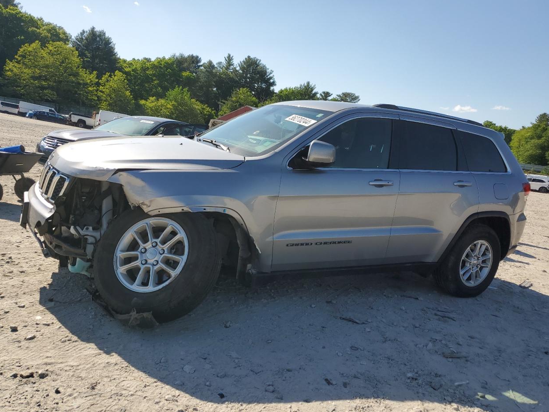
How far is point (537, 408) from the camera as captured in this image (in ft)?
10.1

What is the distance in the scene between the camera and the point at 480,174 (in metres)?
5.05

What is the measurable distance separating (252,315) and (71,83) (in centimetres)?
7253

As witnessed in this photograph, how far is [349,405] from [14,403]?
1.95m

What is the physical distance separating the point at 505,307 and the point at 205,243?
3.79 metres

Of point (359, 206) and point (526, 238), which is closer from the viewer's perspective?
point (359, 206)

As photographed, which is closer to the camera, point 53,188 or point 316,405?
point 316,405

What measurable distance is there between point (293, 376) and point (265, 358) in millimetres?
288

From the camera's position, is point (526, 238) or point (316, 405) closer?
point (316, 405)

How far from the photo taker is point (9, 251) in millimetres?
4584

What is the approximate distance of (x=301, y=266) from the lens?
3.95m

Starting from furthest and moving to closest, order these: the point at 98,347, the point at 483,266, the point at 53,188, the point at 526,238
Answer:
the point at 526,238 > the point at 483,266 > the point at 53,188 > the point at 98,347

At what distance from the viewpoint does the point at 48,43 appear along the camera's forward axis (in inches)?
2804

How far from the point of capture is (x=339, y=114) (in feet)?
13.7

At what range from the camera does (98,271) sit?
325 cm

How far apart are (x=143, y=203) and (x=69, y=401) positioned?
4.43 ft

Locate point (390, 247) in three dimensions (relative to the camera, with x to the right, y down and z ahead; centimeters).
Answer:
(117, 42, 441)

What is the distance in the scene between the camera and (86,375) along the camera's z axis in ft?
8.85

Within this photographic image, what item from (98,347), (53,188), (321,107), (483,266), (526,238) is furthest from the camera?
(526,238)

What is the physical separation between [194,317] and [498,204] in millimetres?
3731

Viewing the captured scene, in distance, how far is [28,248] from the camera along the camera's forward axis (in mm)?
4776

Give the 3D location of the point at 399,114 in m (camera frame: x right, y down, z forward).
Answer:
(1.31, -0.96, 4.59)

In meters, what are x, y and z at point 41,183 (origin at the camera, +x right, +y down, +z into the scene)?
(-2.13, -0.21, 3.98)
